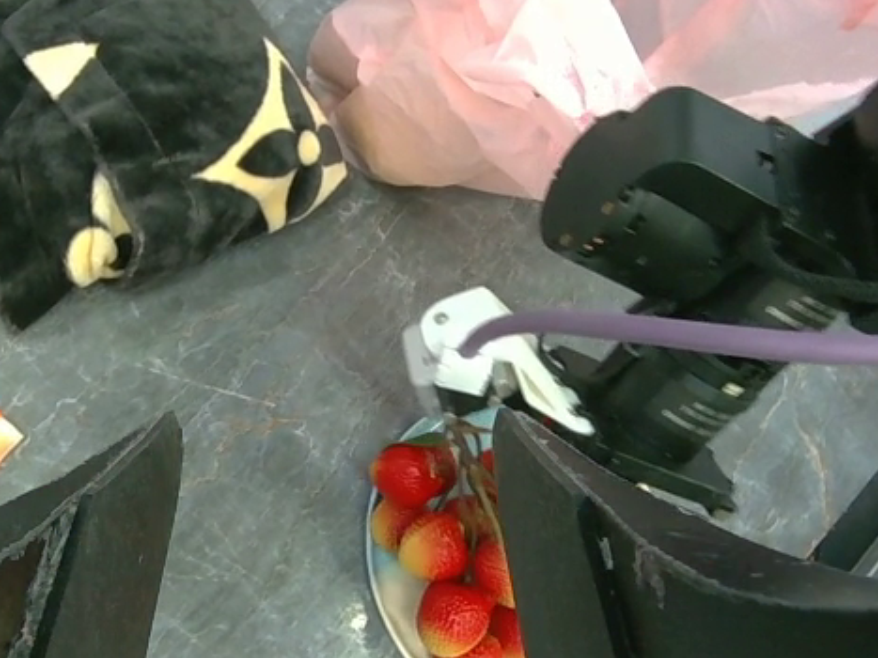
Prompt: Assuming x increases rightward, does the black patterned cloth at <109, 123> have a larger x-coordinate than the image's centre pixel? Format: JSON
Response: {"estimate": "no"}

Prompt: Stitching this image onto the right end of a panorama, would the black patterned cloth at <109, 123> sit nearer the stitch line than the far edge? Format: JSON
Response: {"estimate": "yes"}

